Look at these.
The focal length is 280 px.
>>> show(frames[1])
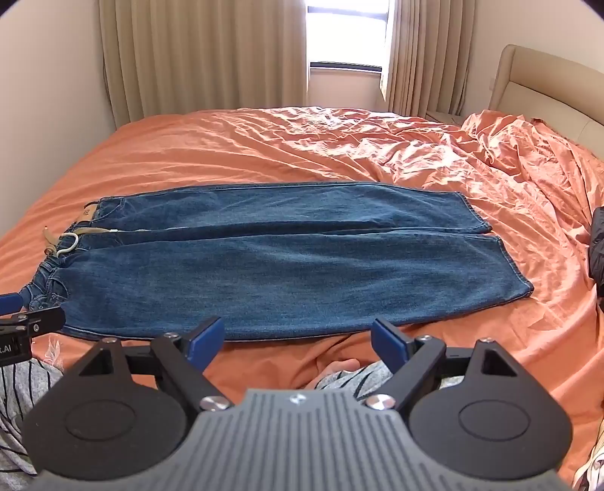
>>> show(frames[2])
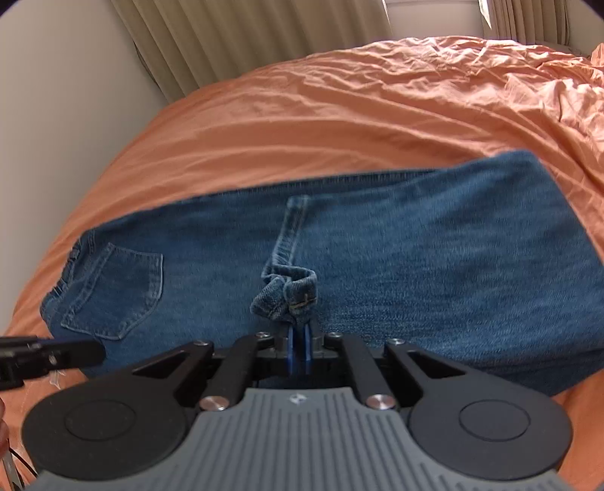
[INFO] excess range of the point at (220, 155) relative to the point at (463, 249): 22.1 centimeters
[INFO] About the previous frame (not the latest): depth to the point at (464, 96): 156.6 centimeters
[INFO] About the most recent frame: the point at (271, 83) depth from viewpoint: 62.3 centimeters
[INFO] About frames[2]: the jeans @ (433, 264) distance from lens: 19.0 centimeters
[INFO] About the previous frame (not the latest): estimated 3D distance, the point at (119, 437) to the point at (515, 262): 63.7 centimeters
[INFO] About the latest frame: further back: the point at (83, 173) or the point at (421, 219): The point at (83, 173)
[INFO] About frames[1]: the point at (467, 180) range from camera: 68.4 centimeters
